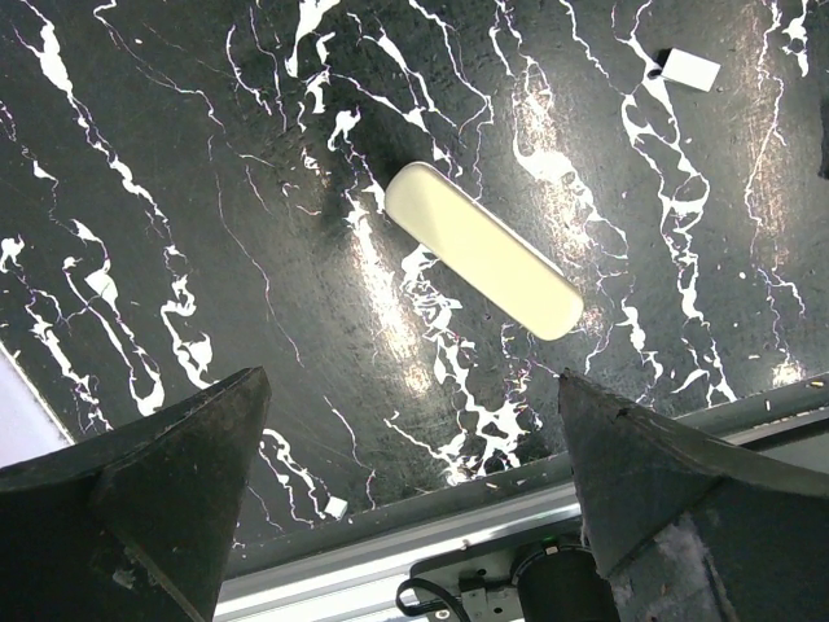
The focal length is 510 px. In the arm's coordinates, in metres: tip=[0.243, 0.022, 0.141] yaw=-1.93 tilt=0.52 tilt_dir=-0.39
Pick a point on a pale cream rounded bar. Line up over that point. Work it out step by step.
Pale cream rounded bar: at (482, 250)
Where the gripper would land: (408, 269)
Offset right in the picture ~ 0.032 m
Offset up in the picture ~ 0.022 m
Picture right, in the arm's axes = (cos(yaw), sin(yaw)) = (cos(-1.93), sin(-1.93)) = (-0.352, -0.936)
Picture up, in the arm's axes = (-sin(yaw), cos(yaw)) = (0.936, -0.352)
Move = offset right * picture right + offset up * picture up = 0.032 * (-0.352, -0.936) + 0.022 * (0.936, -0.352) = (0.009, -0.038) m
Target = tip + move = (0.243, 0.022) + (0.009, -0.038) = (0.252, -0.016) m
Length of the move = sqrt(0.009**2 + (-0.038)**2) = 0.039 m
Lined up before the move (within 0.02 m)? 0.039 >= 0.02, so no
